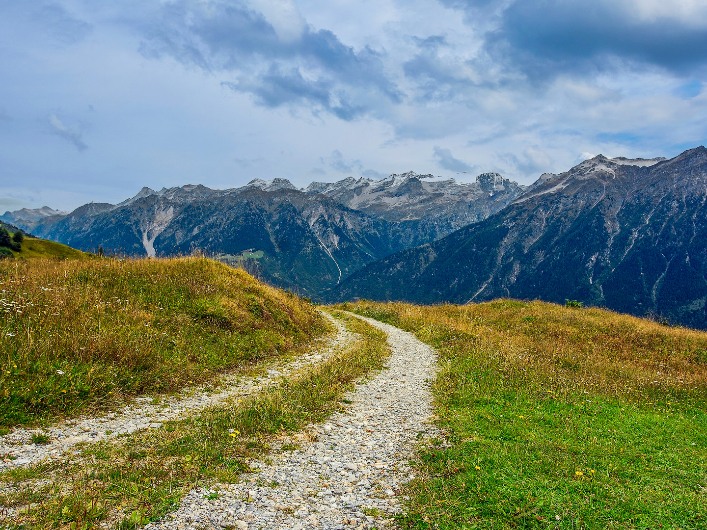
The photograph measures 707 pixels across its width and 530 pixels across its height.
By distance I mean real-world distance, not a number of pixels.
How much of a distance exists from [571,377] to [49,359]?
57.3 feet

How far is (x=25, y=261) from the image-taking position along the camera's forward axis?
18.2m

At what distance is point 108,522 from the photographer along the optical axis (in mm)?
4954

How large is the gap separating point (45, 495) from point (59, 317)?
8.31m

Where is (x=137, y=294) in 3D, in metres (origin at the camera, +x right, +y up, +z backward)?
(-9.48, -1.35, -16.61)

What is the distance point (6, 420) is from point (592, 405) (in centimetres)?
1515

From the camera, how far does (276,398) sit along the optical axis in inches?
402

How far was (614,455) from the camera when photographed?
25.4 feet

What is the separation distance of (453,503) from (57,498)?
5.79 m

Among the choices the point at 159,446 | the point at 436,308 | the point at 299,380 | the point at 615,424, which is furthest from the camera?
the point at 436,308

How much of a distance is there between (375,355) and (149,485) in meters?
13.0

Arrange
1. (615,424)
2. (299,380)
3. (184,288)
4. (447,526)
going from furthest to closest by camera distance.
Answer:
(184,288) > (299,380) > (615,424) > (447,526)

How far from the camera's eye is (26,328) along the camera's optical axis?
36.2ft

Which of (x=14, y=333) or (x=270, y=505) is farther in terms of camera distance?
(x=14, y=333)

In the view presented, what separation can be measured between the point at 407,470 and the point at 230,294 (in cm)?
1509

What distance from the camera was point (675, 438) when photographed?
9214 millimetres

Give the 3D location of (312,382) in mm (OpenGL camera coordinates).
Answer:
(-1331, -3968, -12341)

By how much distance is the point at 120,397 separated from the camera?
33.1ft

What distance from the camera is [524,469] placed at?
6.76m

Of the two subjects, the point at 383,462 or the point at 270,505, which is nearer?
the point at 270,505

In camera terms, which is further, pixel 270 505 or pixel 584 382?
pixel 584 382

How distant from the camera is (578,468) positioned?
6.90 m

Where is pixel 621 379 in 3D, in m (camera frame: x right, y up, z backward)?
(11.27, -4.82, -14.84)
